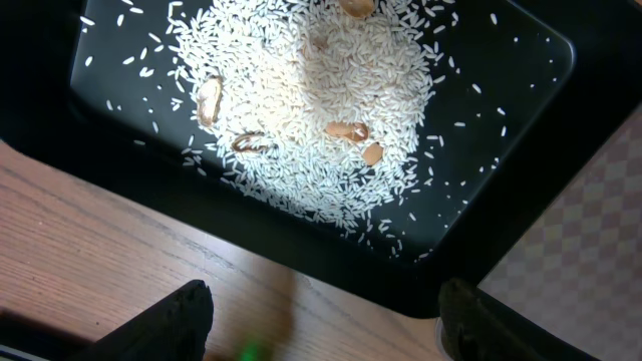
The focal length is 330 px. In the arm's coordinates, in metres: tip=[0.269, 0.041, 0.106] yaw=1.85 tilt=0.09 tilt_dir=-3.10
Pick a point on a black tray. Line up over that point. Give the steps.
Black tray: pixel (58, 126)
Going straight down, the gripper lands at: (318, 168)
Offset right in the picture ~ -0.145 m
Offset up in the picture ~ 0.027 m
Picture right, in the arm's axes = (cos(yaw), sin(yaw)) = (cos(1.85), sin(1.85)) = (-0.276, 0.961)
Picture up, in the arm's axes = (-sin(yaw), cos(yaw)) = (-0.961, -0.276)
Move = offset right * picture right + offset up * picture up = -0.145 * (-0.276, 0.961) + 0.027 * (-0.961, -0.276) = (0.014, -0.147) m
Target = tip + move = (0.269, 0.041) + (0.014, -0.147) = (0.283, -0.106) m
Length of the move = sqrt(0.014**2 + (-0.147)**2) = 0.148 m
Lined up before moving (within 0.02 m)? 0.148 >= 0.02, so no
